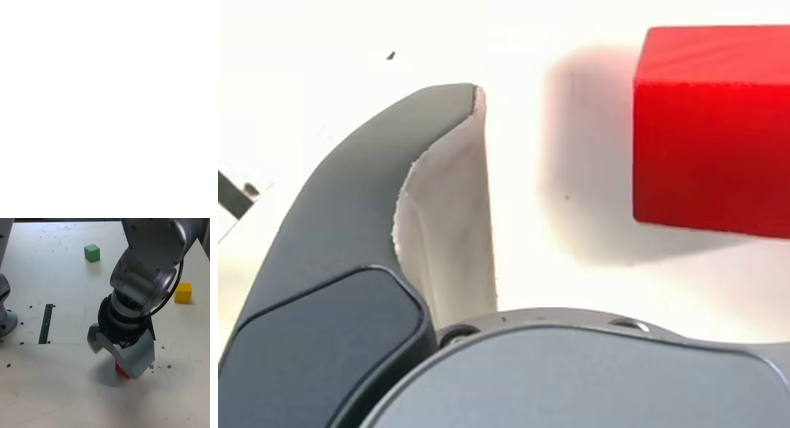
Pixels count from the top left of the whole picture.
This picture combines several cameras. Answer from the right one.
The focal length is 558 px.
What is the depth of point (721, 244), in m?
0.18
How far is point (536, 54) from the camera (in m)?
0.17
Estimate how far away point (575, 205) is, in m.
0.20
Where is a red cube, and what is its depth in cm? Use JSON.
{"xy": [729, 128], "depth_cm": 12.0}
